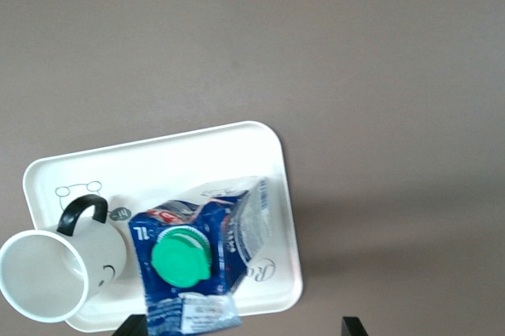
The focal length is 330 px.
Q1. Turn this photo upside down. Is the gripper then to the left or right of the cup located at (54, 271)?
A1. left

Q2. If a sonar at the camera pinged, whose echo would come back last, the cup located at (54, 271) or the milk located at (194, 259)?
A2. the cup

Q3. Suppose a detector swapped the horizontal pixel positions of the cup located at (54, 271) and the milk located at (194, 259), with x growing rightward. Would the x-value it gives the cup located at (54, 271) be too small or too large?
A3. too large

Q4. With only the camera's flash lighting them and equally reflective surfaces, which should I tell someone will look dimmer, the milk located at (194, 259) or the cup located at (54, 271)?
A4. the cup

